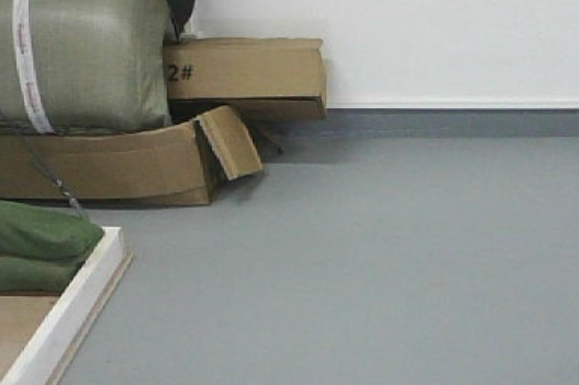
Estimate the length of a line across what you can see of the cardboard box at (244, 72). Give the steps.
Physical span ≈ 24.6 cm
Opposite edges: (244, 117), (245, 39)
Apparent span = √((245 − 244)² + (117 − 39)²) = 78 px
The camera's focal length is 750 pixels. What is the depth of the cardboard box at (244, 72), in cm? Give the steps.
Distance = focal length × physical span / apparent span = 750 × 24.6 / 78 = 236.5 cm
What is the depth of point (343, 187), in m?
2.33
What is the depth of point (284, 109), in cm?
234.9
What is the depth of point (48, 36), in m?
2.01
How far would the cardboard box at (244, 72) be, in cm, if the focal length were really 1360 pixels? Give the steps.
Distance = focal length × physical span / apparent span = 1360 × 24.6 / 78 = 428.9 cm
